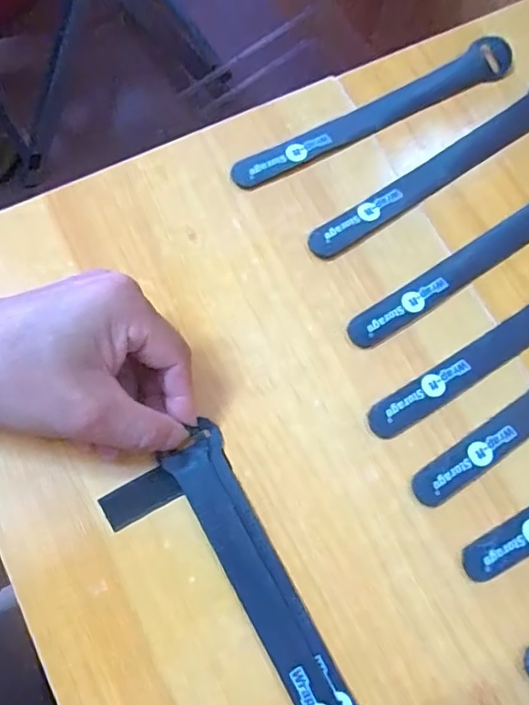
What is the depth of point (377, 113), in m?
0.352
